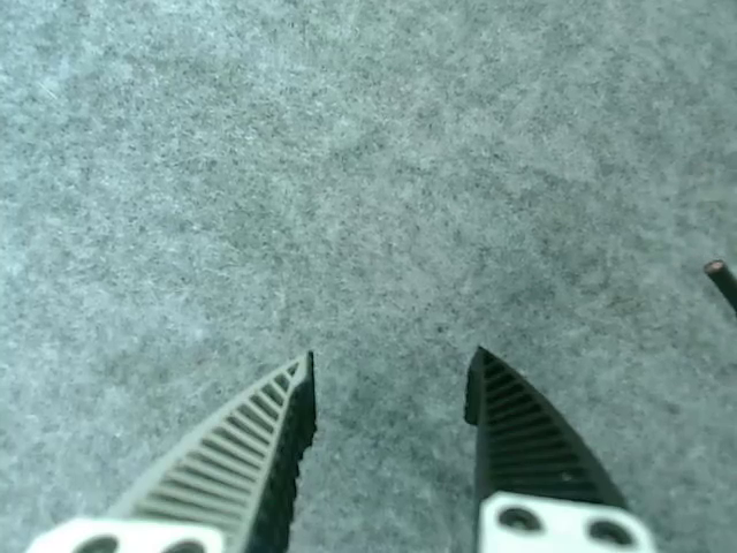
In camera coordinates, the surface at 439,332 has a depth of 165 mm.
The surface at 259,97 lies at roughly 167 mm from the camera.
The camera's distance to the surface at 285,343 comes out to 158 mm.
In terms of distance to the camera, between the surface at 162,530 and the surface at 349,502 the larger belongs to the surface at 349,502.
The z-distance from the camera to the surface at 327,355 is 159 mm.
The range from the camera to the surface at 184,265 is 157 mm.
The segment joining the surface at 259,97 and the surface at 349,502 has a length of 128 mm.
